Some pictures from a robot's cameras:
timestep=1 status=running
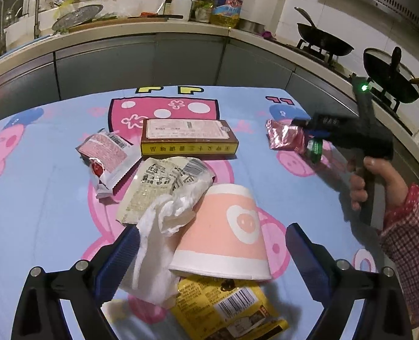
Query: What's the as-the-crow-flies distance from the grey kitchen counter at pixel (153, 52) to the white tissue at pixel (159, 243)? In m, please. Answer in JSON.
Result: {"answer_m": 0.724}
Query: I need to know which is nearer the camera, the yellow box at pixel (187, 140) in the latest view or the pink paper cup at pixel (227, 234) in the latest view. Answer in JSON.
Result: {"answer": "pink paper cup"}
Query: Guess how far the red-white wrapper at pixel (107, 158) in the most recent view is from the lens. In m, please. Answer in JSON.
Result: {"answer_m": 0.193}
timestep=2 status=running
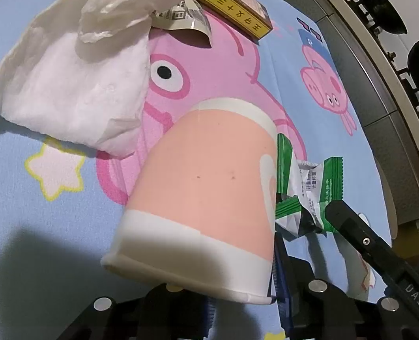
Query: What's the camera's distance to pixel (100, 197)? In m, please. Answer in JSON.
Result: {"answer_m": 0.101}
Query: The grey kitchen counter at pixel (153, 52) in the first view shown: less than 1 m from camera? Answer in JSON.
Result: {"answer": true}
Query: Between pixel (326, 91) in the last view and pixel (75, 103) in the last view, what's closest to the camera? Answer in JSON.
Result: {"answer": "pixel (75, 103) in the last view"}
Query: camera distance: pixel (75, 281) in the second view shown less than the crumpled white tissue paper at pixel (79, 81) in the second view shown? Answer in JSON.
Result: {"answer": true}
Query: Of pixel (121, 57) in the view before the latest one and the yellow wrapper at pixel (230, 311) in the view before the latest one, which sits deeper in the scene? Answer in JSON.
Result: {"answer": "pixel (121, 57) in the view before the latest one"}
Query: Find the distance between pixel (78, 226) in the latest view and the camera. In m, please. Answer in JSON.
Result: {"answer_m": 0.090}
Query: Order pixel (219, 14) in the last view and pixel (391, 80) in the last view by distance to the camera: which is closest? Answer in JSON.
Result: {"answer": "pixel (219, 14) in the last view"}
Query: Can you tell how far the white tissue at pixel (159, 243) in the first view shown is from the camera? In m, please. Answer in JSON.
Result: {"answer_m": 0.129}
